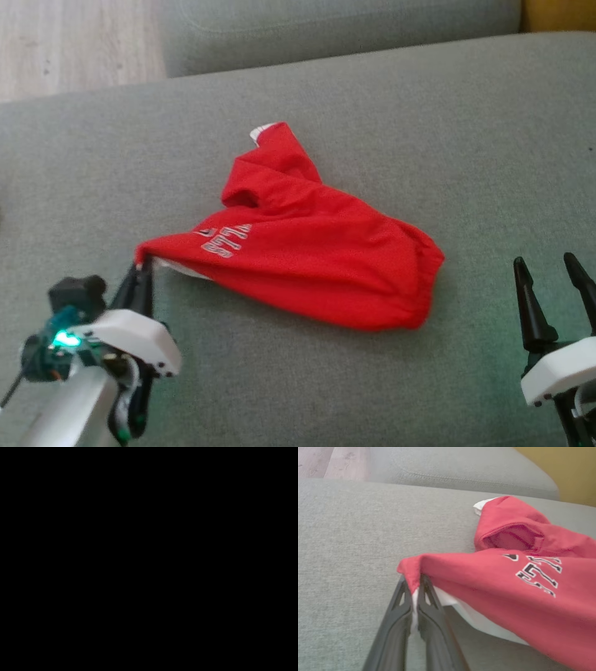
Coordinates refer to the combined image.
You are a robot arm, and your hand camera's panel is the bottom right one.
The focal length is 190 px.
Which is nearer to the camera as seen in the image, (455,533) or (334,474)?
(455,533)

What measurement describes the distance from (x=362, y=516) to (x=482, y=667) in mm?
191

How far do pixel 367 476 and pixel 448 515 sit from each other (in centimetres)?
105.8

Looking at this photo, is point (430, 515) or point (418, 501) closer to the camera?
point (430, 515)

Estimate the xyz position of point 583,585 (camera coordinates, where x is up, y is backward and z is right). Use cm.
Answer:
(-1.8, -14.2, 9.0)

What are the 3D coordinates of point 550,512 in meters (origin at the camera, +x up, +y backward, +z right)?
(0.082, -0.374, 0.181)

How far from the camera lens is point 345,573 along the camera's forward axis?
0.15m

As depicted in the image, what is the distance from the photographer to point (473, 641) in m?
0.15

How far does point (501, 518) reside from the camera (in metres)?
0.21

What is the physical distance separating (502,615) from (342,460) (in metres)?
1.43

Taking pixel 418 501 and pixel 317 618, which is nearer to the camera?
pixel 317 618

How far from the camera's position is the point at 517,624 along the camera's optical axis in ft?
0.40

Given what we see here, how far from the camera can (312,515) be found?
191 millimetres

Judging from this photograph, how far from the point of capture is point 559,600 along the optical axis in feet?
0.40

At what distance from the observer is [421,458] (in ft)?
1.63

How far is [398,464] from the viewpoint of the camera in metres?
0.48

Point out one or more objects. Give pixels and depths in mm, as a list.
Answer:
- jersey (556,599): 120 mm
